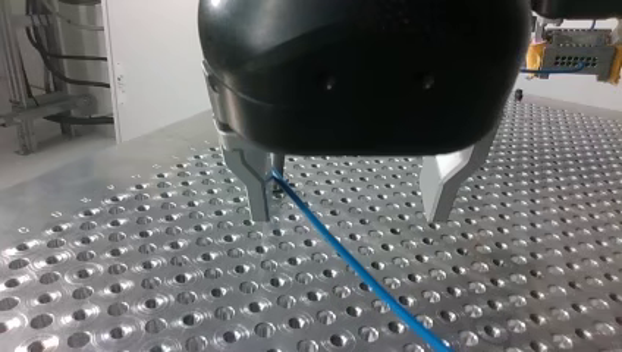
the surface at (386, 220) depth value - 29 centimeters
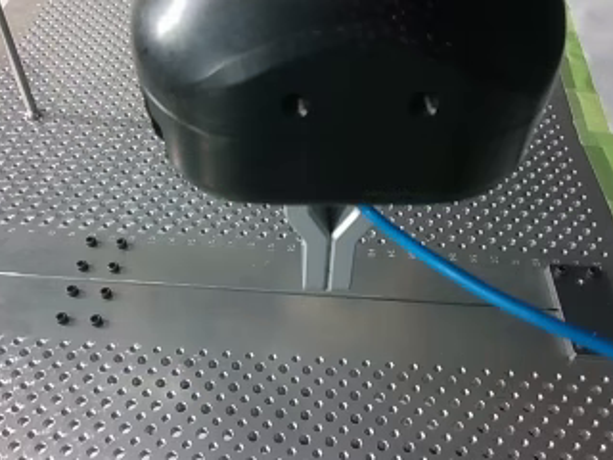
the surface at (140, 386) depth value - 47 centimeters
